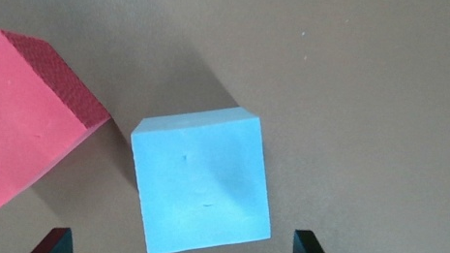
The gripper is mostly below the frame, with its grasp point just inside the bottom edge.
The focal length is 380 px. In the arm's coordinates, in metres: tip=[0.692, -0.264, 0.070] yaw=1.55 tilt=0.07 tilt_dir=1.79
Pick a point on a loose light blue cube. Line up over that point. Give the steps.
Loose light blue cube: at (201, 182)
Where the gripper would land: (182, 237)
Offset right in the picture ≈ 0.009 m
Offset up in the picture ≈ 0.026 m
Picture right, in the arm's axes = (cos(yaw), sin(yaw)) = (cos(1.55), sin(1.55)) = (0.021, 1.000)
Picture up, in the arm's axes = (-sin(yaw), cos(yaw)) = (-1.000, 0.021)
Move = offset right × picture right + offset up × picture up = 0.009 × (0.021, 1.000) + 0.026 × (-1.000, 0.021) = (-0.026, 0.010) m
New position = tip + move = (0.692, -0.264) + (-0.026, 0.010) = (0.666, -0.254) m
Length of the move = √((-0.026)² + 0.010²) = 0.028 m
Lined up before the move (within 0.02 m)? 0.028 ≥ 0.02, so no
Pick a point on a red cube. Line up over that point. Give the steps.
Red cube: at (0, 119)
Where the gripper would land: (182, 237)
Offset right in the picture ≈ -0.082 m
Offset up in the picture ≈ 0.058 m
Picture right, in the arm's axes = (cos(yaw), sin(yaw)) = (cos(1.55), sin(1.55)) = (0.021, 1.000)
Picture up, in the arm's axes = (-sin(yaw), cos(yaw)) = (-1.000, 0.021)
Move = offset right × picture right + offset up × picture up = -0.082 × (0.021, 1.000) + 0.058 × (-1.000, 0.021) = (-0.060, -0.081) m
New position = tip + move = (0.692, -0.264) + (-0.060, -0.081) = (0.632, -0.345) m
Length of the move = √((-0.060)² + (-0.081)²) = 0.101 m
Lined up before the move (within 0.02 m)? 0.101 ≥ 0.02, so no
